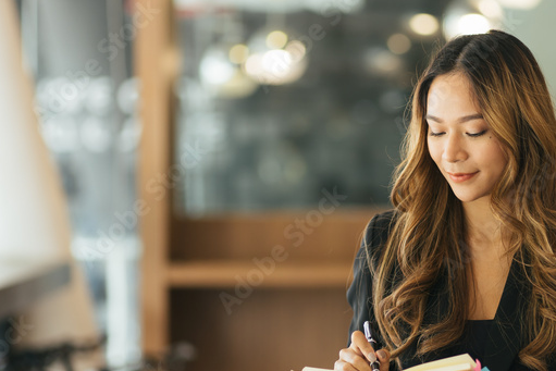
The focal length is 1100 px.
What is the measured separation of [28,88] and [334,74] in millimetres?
3608

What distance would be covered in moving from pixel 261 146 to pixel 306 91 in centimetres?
50

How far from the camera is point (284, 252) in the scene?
419 centimetres

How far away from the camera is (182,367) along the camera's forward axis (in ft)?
12.7

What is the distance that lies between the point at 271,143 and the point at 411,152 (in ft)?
19.1

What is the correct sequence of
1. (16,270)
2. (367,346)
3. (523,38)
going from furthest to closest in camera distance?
(523,38) > (16,270) > (367,346)

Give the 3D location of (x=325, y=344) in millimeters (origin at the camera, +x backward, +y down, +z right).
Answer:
(-4162, 604, 181)

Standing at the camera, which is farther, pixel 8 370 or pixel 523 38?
pixel 523 38

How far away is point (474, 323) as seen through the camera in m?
1.74

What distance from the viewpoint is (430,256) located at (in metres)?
1.80

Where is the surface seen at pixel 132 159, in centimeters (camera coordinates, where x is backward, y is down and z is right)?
(-689, -16, -89)

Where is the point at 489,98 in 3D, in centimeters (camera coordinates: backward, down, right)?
(-174, -14, 34)

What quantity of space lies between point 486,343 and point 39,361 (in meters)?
1.88

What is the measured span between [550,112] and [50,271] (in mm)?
2704

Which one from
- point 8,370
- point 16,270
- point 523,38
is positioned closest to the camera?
point 8,370

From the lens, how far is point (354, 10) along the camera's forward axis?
7.58 metres

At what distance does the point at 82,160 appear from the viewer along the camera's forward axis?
6.92m

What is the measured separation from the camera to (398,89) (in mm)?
7723

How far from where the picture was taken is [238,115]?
25.1ft

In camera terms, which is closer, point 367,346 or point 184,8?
point 367,346

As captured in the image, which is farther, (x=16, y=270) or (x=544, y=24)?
(x=544, y=24)

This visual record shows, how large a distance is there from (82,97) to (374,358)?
218 inches

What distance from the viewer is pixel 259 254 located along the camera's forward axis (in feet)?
13.8
